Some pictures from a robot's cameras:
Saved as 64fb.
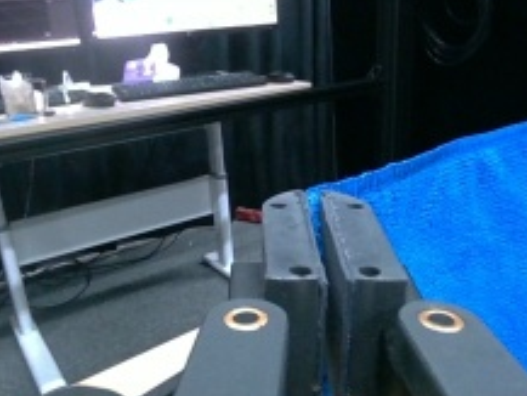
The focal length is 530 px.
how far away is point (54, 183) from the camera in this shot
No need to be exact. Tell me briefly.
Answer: About 2.0 m from the camera.
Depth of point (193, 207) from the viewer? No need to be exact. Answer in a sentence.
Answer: The camera is 1.9 m from point (193, 207).
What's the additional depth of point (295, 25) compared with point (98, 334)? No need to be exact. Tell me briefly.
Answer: Just about 0.8 m.
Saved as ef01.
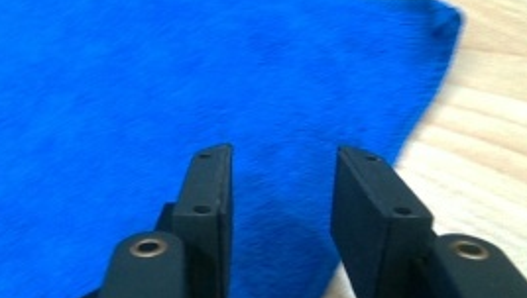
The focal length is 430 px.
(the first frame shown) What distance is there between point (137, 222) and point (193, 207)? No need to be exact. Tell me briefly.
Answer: Looks like 0.2 m.
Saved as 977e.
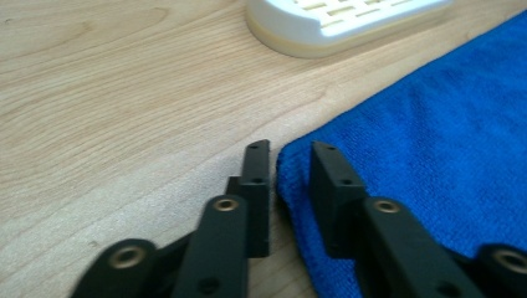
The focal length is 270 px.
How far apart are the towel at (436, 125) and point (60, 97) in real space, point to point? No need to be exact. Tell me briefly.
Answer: Approximately 0.2 m.
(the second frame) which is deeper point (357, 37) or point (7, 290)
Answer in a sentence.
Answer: Point (357, 37) is deeper.
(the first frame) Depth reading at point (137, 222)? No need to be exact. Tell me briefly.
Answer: About 1.8 m from the camera.
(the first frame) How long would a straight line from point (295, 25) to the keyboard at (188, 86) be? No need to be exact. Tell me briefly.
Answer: Roughly 1.2 m in a straight line.
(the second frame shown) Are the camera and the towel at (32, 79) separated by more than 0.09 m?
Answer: yep
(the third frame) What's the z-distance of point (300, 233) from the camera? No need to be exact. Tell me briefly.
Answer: Maybe 0.1 m.
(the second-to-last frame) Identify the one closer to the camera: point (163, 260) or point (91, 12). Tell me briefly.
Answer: Point (163, 260), by the look of it.
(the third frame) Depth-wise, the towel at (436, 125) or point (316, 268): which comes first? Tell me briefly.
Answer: Point (316, 268).
